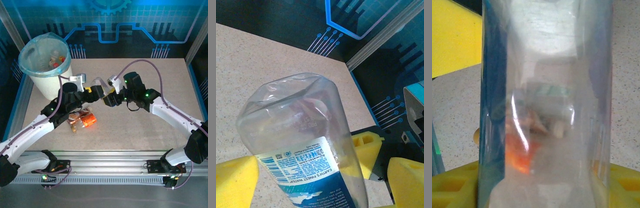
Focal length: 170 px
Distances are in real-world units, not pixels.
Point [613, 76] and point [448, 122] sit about 42 centimetres from each other.
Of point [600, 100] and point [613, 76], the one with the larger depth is point [613, 76].
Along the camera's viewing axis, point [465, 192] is 6 centimetres out.
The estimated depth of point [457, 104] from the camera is 47 centimetres.
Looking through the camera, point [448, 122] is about 44 centimetres away.
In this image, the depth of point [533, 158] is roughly 6 centimetres.
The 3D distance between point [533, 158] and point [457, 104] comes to 46 centimetres.
